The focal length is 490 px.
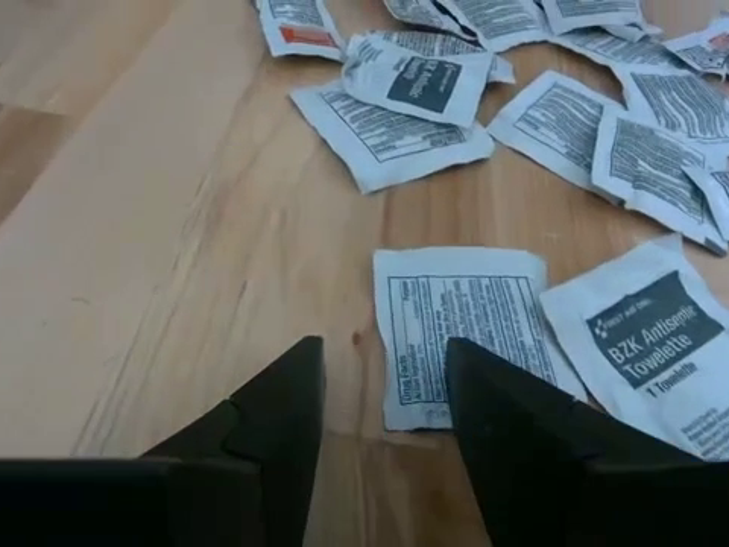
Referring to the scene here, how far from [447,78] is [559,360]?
0.109 meters

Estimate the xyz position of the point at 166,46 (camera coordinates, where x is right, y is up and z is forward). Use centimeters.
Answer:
(-7.2, 8.3, 17.6)

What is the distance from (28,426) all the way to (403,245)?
0.097 metres

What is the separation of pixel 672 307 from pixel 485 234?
0.053 m

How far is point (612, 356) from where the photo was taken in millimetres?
123

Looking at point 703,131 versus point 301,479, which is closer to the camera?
point 301,479

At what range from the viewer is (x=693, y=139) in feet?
0.575

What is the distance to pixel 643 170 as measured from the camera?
16.3cm

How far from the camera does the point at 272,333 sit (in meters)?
0.115

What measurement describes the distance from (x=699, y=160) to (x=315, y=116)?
0.425ft

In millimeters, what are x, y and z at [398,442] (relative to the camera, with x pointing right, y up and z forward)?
(7, -36, 105)

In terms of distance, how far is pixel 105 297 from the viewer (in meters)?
0.114

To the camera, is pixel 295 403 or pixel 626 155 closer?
pixel 295 403

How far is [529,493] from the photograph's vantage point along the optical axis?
0.071 meters

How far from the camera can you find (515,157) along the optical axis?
0.167 metres

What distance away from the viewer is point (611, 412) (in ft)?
0.375

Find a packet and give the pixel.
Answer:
(459, 328)
